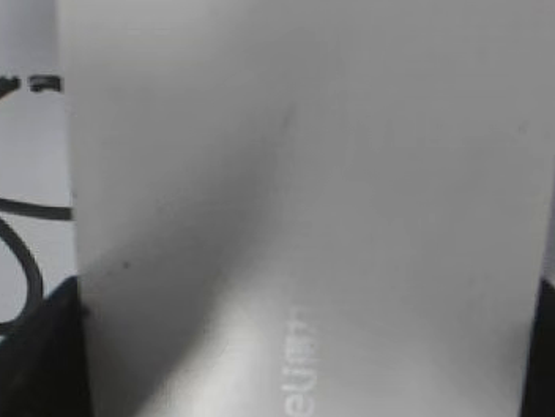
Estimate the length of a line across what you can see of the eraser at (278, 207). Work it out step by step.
Physical size ≈ 6.3 cm
Edge pixels: (74, 207), (549, 207)
Size in the image = 549 − 74 = 475 px
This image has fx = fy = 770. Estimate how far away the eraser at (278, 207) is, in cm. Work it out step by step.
Depth = focal length × physical size / size in the image = 770 × 6.3 / 475 = 10.2 cm
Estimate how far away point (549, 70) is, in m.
0.095
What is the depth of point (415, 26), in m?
0.095
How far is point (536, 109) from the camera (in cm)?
9.7
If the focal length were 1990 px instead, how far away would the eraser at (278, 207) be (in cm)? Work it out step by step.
Depth = focal length × physical size / size in the image = 1990 × 6.3 / 475 = 26.4 cm
